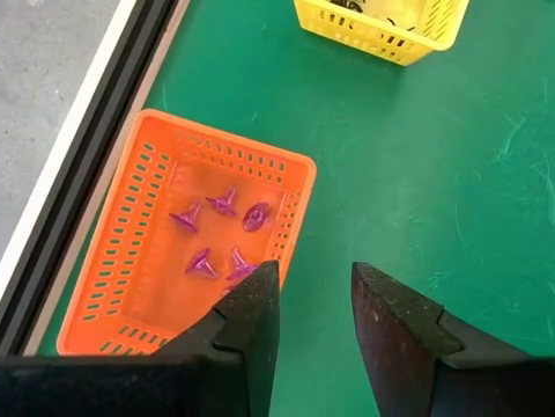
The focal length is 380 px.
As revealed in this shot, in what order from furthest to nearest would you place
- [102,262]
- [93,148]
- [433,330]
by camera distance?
[93,148] > [102,262] > [433,330]

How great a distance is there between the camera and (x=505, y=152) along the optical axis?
0.283 m

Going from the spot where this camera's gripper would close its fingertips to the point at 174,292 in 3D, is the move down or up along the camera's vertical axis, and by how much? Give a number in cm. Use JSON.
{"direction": "down", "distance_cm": 4.0}

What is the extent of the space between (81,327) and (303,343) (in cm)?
14.5

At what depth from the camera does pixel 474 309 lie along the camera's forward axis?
271 millimetres

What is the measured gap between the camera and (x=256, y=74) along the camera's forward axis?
0.287 m

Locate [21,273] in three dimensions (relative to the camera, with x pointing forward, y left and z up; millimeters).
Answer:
(260, 178, -45)

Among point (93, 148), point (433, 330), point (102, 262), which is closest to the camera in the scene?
point (433, 330)

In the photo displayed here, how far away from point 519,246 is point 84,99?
34.3cm

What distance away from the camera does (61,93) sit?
3.676 feet

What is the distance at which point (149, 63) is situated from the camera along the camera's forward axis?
11.23 inches

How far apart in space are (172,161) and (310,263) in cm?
12.4

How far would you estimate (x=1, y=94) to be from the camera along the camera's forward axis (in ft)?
3.695

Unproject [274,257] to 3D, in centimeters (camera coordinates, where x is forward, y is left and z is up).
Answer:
(25.2, 0.2, -3.3)

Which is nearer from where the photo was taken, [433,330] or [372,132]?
[433,330]

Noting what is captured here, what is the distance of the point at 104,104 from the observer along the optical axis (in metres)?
0.275

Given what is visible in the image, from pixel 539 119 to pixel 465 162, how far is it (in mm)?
69

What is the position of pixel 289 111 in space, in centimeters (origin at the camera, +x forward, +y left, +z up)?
(28.4, -0.9, 7.3)

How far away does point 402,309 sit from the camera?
0.244ft

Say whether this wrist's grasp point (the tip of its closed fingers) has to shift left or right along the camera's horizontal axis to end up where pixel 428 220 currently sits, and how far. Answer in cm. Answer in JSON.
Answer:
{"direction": "right", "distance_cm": 10.1}

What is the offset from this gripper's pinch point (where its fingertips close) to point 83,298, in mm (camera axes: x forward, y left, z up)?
(109, 125, -32)

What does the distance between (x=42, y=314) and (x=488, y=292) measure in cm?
32.4

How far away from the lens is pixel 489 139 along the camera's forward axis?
0.931ft

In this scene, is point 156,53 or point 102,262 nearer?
point 102,262

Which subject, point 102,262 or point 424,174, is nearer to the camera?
point 102,262

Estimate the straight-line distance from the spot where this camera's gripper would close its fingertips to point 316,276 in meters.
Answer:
0.167

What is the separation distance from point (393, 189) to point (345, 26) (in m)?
0.120
